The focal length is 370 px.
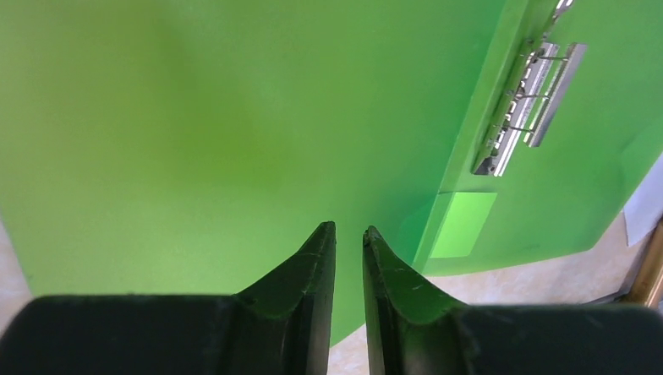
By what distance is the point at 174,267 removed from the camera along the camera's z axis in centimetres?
23.5

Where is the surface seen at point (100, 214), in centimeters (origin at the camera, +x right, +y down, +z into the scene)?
(-12.4, 1.5, 20.0)

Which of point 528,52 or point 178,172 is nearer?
point 178,172

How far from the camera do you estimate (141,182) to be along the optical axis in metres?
0.197

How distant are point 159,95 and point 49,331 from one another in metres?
0.164

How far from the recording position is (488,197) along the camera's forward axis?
300mm

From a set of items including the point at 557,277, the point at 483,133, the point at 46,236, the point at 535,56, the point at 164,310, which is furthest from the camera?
the point at 557,277

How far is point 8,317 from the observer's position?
0.709ft

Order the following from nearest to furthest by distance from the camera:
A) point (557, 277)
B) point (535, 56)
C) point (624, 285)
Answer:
point (535, 56)
point (557, 277)
point (624, 285)

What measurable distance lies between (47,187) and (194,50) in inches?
3.94

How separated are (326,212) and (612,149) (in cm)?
27.8

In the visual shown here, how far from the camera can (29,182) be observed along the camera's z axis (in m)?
0.179

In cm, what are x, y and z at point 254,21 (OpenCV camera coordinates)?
(-3.6, -7.8, 17.1)

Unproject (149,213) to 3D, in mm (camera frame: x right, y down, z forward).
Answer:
(-102, 14, 208)

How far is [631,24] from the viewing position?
0.811 ft

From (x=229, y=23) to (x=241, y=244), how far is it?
0.136m

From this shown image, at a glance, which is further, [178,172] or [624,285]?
[624,285]

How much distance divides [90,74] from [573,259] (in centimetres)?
49.0

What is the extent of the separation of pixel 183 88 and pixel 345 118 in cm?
8.8

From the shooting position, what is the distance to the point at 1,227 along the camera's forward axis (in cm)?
18.7

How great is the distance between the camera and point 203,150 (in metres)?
0.198

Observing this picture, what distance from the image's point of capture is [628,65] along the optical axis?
0.881ft
